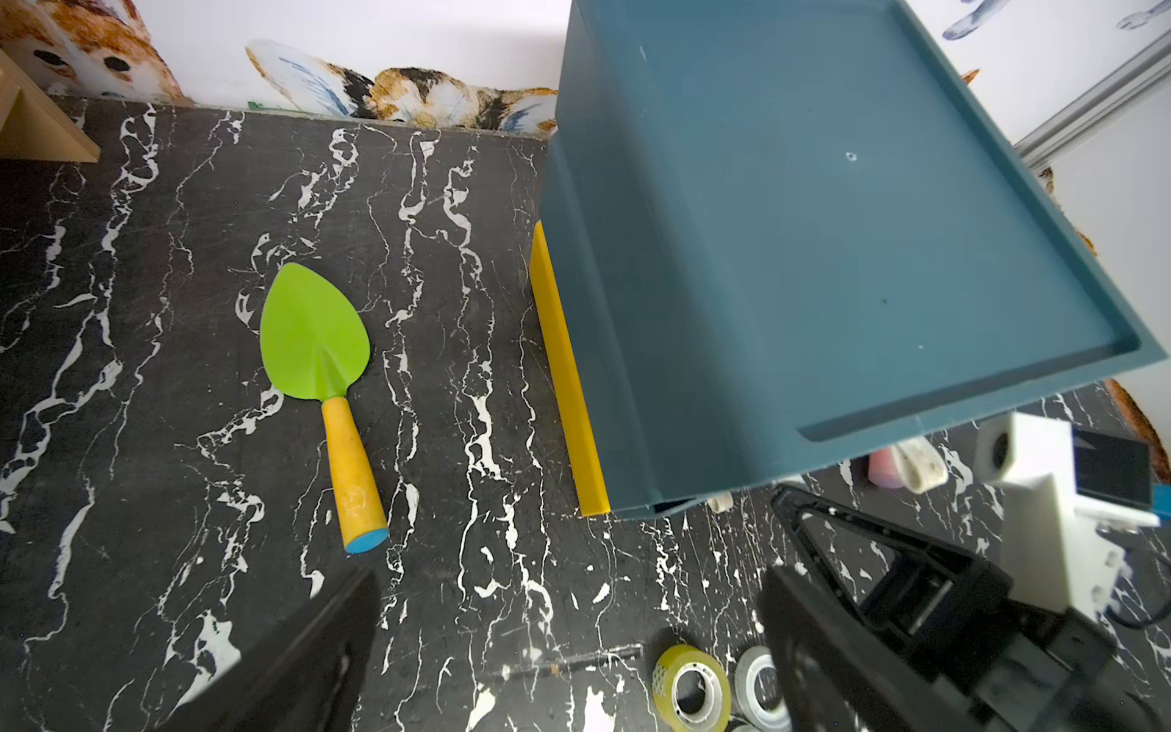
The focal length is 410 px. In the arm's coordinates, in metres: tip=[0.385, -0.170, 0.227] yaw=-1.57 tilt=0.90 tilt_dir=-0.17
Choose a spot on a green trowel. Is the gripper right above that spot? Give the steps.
Green trowel: at (316, 335)
Spot straight below the gripper: (508, 563)
Error right in the image ≈ -0.155 m
Error up in the image ≈ 0.149 m
Image right, in the arm's axes = (cos(yaw), sin(yaw)) = (cos(-1.57), sin(-1.57)) = (0.001, -1.000)
Image up, in the arm's axes = (-sin(yaw), cos(yaw)) = (1.000, 0.001)
Move = error right × image right + error up × image up = -0.155 × (0.001, -1.000) + 0.149 × (1.000, 0.001) = (0.149, 0.155) m
Goal = tip + move = (0.385, -0.170) + (0.149, 0.155) = (0.534, -0.015) m
Distance to move = √(0.149² + 0.155²) = 0.215 m
Lined up (within 0.02 m)? 0.215 ≥ 0.02, so no
